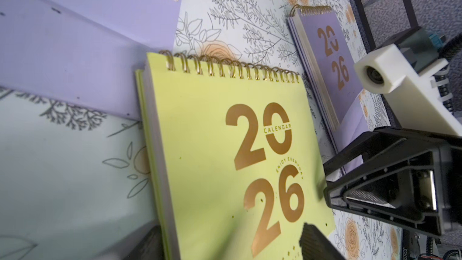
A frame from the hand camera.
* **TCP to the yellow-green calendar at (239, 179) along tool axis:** 1 in
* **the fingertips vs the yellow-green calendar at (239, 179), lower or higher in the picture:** lower
